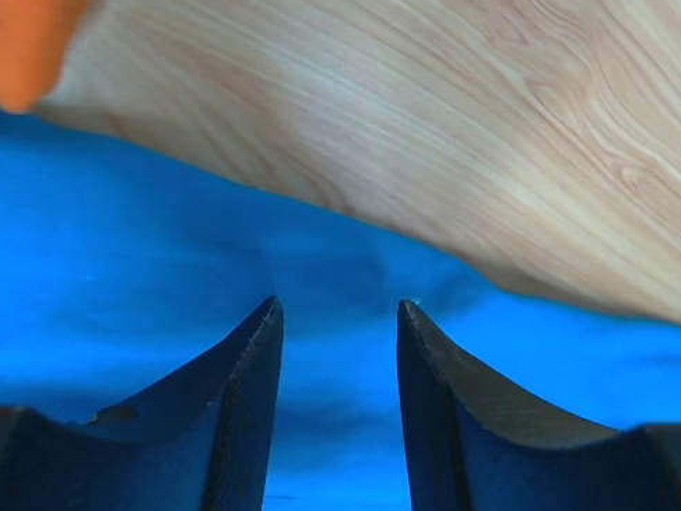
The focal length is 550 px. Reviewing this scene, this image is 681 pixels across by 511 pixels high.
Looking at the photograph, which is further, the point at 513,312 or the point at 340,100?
the point at 513,312

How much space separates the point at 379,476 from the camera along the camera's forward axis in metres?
0.211

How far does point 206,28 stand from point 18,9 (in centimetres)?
4.7

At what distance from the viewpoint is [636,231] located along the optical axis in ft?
0.662

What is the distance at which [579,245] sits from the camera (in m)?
0.196

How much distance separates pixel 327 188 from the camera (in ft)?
0.497

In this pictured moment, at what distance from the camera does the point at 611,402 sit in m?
0.250

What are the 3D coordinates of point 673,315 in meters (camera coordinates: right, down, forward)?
(0.146, 0.026, 0.238)

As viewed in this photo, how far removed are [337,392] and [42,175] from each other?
4.56 inches

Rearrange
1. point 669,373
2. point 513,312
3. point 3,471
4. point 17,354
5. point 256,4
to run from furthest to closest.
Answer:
point 669,373
point 513,312
point 17,354
point 256,4
point 3,471

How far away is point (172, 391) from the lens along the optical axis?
0.087 metres

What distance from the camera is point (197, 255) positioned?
14.5cm

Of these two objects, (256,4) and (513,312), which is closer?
(256,4)

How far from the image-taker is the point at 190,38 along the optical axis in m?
0.121

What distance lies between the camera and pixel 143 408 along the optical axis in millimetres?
78

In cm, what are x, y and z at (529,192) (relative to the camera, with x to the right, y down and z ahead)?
(6.1, -2.0, 17.6)

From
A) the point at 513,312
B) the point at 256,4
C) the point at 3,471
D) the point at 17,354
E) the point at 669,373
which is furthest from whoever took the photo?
the point at 669,373

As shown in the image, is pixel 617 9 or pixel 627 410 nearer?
pixel 617 9

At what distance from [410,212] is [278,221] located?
4.1 cm

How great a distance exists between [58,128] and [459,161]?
4.18 inches

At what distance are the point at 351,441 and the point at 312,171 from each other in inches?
4.21

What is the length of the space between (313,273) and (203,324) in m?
0.035

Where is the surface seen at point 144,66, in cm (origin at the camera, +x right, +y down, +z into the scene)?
(-4.4, -4.2, 12.1)
